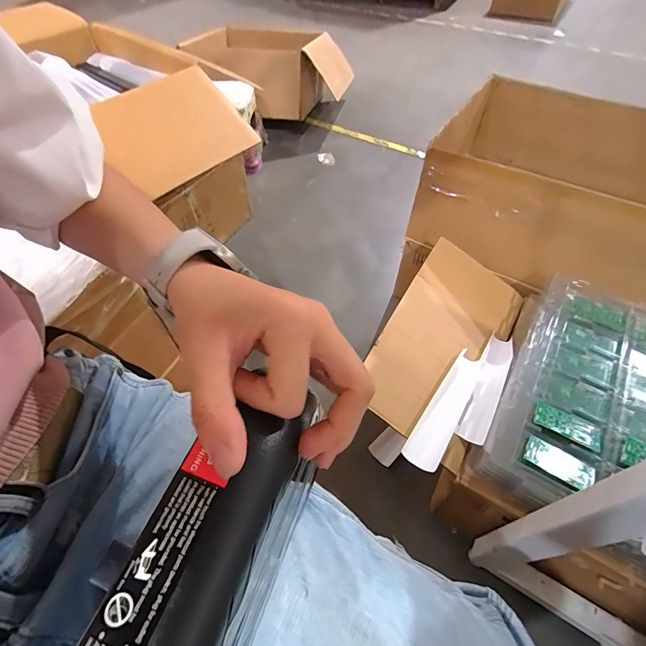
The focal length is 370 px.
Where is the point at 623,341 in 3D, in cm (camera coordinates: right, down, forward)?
(54.4, 3.2, 68.3)

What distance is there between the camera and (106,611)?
0.436ft

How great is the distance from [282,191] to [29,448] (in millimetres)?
1535

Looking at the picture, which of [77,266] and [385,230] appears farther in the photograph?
[385,230]

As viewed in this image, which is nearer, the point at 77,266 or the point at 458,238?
the point at 77,266

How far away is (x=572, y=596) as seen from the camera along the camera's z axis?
0.651 meters

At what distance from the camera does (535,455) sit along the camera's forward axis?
0.560m

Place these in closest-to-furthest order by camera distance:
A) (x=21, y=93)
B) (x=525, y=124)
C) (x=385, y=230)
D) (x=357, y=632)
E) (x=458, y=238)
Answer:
(x=21, y=93)
(x=357, y=632)
(x=458, y=238)
(x=525, y=124)
(x=385, y=230)

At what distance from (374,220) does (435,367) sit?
35.83 inches

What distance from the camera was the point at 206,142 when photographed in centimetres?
99.4

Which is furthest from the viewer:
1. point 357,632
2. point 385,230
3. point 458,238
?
point 385,230

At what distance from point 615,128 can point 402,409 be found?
899mm

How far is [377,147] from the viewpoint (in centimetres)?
177.9

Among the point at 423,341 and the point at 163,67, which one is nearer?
the point at 423,341

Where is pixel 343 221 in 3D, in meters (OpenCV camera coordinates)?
(0.083, -0.421, 1.522)

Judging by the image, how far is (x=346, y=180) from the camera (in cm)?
159.6

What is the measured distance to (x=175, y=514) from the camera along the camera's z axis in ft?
0.502

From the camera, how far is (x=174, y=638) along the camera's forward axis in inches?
6.63

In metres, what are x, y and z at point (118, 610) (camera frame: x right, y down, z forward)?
(-0.074, 0.103, 0.133)

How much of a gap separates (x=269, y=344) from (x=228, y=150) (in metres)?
0.959

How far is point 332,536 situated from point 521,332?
0.687m

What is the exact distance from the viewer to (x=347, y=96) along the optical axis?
2145 millimetres

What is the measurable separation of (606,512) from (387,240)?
1160 millimetres
